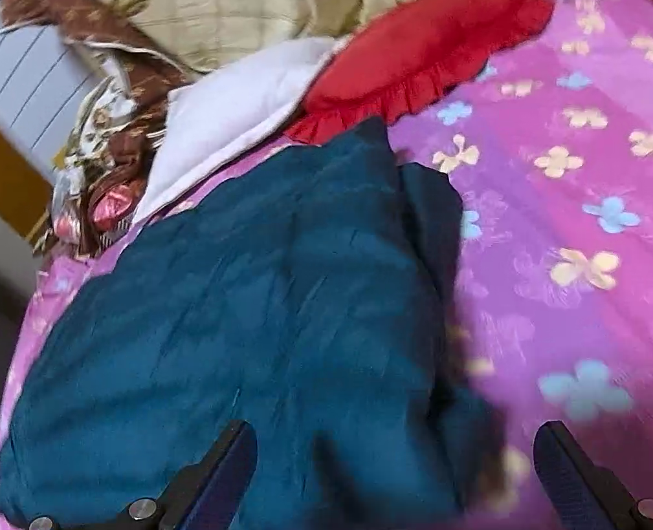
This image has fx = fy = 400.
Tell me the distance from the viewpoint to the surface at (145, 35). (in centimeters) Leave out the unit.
73.4
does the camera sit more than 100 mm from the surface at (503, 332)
yes
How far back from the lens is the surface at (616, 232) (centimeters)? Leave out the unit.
20.0
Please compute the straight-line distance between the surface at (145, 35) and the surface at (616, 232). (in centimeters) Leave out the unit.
95.1
